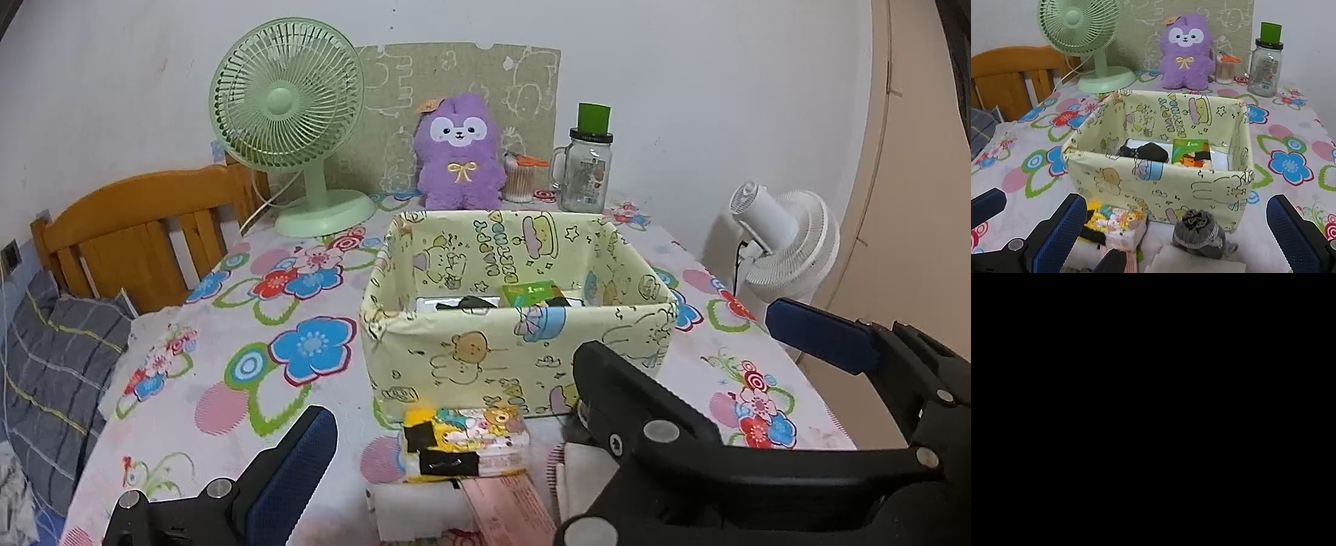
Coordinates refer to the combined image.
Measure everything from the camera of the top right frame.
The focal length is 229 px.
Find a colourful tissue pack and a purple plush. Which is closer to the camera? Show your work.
Colourful tissue pack: pixel (1118, 225), depth ~ 21.6 cm
Purple plush: pixel (1186, 52), depth ~ 54.3 cm
Depths: 21.6 < 54.3
Closer: colourful tissue pack
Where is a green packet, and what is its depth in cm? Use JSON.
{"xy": [1191, 151], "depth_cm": 31.3}
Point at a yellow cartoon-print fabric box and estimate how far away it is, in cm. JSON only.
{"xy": [1155, 172], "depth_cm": 20.1}
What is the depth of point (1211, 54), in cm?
57.6
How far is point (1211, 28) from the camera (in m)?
0.610
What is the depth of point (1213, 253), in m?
0.200
